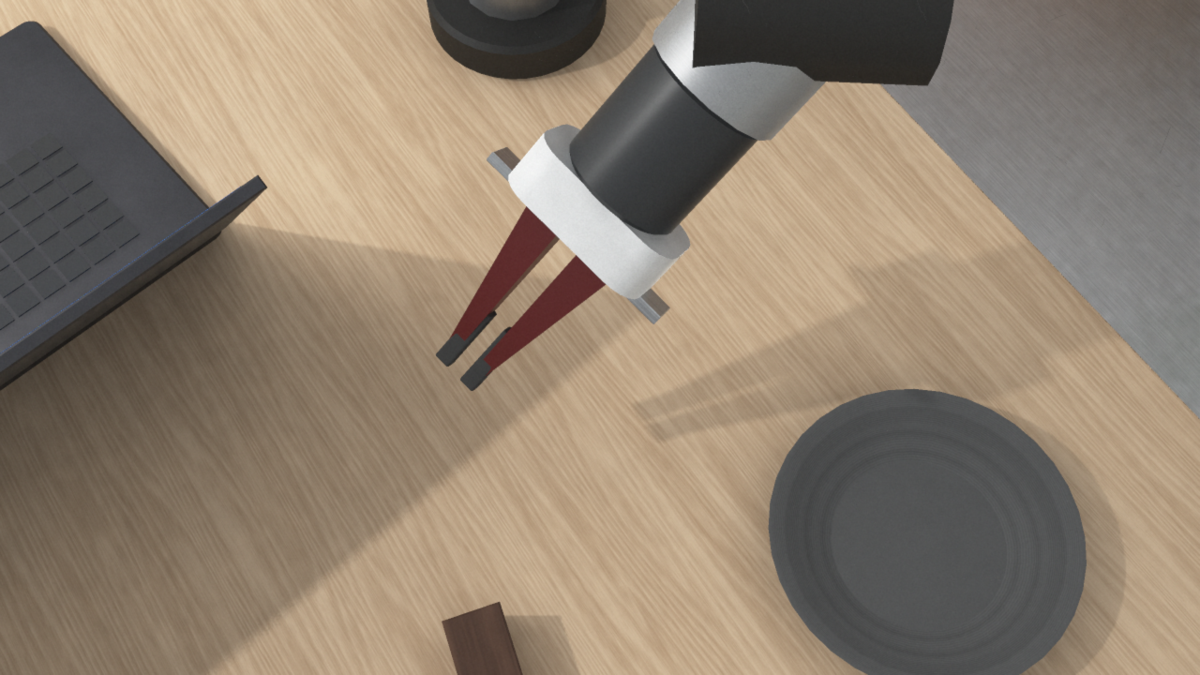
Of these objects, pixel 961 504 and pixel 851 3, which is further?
pixel 961 504

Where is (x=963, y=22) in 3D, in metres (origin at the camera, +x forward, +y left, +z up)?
(1.985, -0.567, 0.491)

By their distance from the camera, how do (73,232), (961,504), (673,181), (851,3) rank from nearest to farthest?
(851,3)
(673,181)
(961,504)
(73,232)

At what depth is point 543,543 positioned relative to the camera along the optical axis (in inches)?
30.03

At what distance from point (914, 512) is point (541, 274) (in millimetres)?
283

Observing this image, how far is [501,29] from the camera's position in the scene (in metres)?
0.89

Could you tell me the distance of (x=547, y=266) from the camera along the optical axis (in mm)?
848

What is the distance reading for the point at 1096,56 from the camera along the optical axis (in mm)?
1955

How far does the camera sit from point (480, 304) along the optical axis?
68.0cm

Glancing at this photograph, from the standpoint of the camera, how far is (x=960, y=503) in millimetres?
769

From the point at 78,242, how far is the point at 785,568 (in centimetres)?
50.5

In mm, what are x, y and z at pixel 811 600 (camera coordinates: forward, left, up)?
(729, -121, -151)

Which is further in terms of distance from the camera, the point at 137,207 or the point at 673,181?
the point at 137,207

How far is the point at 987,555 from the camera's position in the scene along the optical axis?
2.476 feet

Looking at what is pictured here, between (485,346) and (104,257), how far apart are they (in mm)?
259

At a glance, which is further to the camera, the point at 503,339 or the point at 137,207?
the point at 137,207

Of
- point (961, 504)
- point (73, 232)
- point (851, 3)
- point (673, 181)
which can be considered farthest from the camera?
point (73, 232)

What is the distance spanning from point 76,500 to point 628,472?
33.7 centimetres

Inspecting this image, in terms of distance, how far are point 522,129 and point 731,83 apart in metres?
0.35

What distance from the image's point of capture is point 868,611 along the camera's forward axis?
2.425ft

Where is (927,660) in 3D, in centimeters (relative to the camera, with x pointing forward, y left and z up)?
(71.8, -18.5, -18.2)

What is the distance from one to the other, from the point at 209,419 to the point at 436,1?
335 mm

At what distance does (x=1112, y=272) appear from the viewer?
1.79 m
